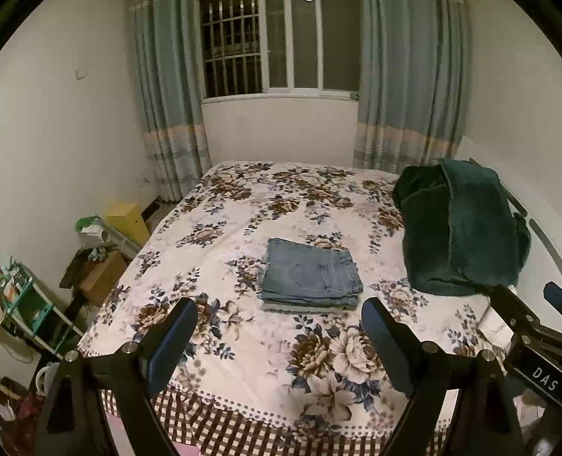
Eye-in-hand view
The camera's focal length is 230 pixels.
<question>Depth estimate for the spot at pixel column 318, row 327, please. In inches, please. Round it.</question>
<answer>The z-distance from the camera to the spot at pixel column 318, row 327 is 29 inches.</answer>
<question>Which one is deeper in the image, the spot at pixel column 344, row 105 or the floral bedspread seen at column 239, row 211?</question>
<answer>Of the floral bedspread seen at column 239, row 211 and the spot at pixel column 344, row 105, the one sitting further away is the spot at pixel column 344, row 105.</answer>
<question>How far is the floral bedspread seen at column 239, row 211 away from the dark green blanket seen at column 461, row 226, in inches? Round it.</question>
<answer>Between the floral bedspread seen at column 239, row 211 and the dark green blanket seen at column 461, row 226, the distance is 44 inches.</answer>
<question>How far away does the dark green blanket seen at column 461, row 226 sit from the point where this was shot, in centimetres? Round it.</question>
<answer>From the viewpoint of this photo, the dark green blanket seen at column 461, row 226 is 75 centimetres away.</answer>
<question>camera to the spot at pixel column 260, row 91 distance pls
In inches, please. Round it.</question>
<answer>Along the camera's viewing axis, the spot at pixel column 260, row 91 is 72 inches out.</answer>
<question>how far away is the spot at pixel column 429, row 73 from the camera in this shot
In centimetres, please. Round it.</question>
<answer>In this image, the depth of the spot at pixel column 429, row 73 is roughly 118 centimetres.</answer>
